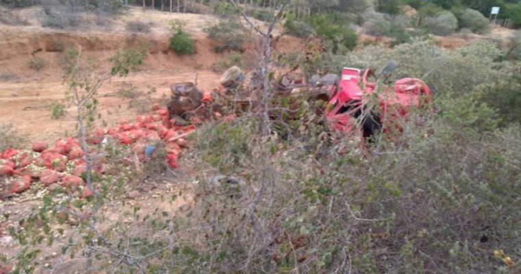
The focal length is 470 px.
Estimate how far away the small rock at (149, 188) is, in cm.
517.2
